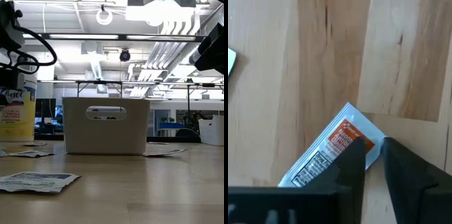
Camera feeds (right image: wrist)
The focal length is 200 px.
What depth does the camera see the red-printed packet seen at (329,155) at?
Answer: It's 11.4 centimetres away.
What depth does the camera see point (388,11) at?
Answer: It's 10.3 centimetres away.
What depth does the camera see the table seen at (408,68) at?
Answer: It's 10.3 centimetres away.
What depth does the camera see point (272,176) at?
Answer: It's 12.2 centimetres away.
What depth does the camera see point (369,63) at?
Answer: It's 10.7 centimetres away.
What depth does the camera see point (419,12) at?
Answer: It's 10.0 centimetres away.
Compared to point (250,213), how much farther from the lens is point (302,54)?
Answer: Point (302,54) is farther by 7.7 centimetres.
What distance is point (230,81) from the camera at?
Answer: Looks like 12.4 centimetres.
